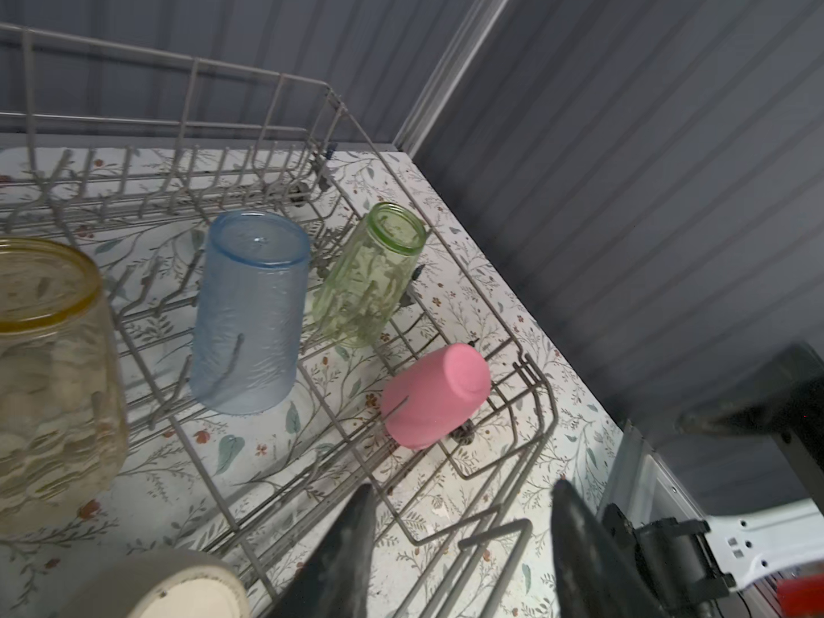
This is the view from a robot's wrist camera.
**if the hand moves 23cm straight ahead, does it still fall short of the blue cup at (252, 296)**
no

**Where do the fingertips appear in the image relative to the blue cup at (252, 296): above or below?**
below

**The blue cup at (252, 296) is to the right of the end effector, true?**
no

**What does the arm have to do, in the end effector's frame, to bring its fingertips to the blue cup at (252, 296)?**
left by 14.4cm, down by 3.8cm, forward by 16.8cm

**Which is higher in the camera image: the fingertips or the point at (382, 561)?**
the fingertips

